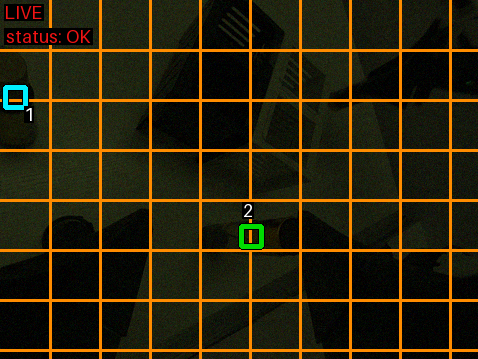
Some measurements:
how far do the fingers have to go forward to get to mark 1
111 millimeters
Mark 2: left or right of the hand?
right
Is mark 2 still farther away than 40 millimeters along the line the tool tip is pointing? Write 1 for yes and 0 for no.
1
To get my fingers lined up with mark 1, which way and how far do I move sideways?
165 millimeters left
